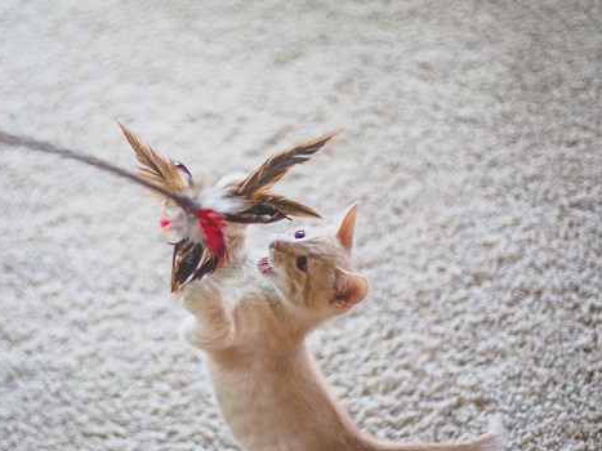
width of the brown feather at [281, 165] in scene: 20 millimetres
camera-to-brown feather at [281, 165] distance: 769 millimetres
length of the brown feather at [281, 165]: 114 millimetres
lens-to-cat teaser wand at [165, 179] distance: 774 millimetres
